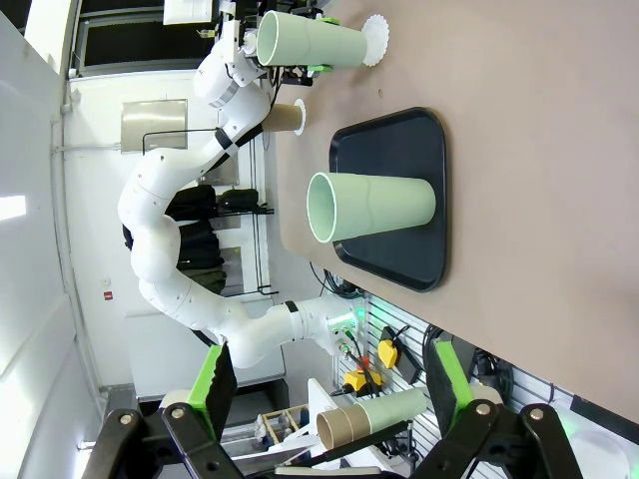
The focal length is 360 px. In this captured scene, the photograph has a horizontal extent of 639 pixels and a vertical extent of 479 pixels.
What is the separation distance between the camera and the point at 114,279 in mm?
3828

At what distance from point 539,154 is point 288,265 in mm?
3451

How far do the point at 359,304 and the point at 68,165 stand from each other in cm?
408.6

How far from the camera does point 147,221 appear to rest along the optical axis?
691 millimetres

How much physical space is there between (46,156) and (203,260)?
217.4cm

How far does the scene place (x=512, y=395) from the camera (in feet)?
1.736

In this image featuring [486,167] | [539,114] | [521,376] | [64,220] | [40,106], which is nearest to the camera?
[539,114]

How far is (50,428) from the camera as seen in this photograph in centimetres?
238.6

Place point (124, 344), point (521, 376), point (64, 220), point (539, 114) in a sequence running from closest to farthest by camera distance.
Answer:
point (539, 114)
point (521, 376)
point (64, 220)
point (124, 344)

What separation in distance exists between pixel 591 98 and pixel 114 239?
173.70 inches

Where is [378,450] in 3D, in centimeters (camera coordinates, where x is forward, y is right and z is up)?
(84.9, 15.1, -53.3)

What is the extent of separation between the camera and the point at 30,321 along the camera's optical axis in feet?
8.237

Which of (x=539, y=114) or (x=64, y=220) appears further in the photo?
(x=64, y=220)

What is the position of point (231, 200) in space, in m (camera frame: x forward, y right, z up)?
(3.782, -0.969, 0.524)

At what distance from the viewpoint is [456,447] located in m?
0.089

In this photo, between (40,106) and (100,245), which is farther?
(100,245)

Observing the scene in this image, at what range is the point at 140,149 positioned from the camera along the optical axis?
3.672m

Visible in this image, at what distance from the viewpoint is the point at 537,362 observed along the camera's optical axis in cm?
33.8

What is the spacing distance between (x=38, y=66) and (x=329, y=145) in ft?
12.182

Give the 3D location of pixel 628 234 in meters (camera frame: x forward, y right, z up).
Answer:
(0.234, 0.267, 0.013)

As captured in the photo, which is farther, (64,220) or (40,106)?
(64,220)

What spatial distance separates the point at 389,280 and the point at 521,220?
0.268m

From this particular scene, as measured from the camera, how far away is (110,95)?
11.324 ft
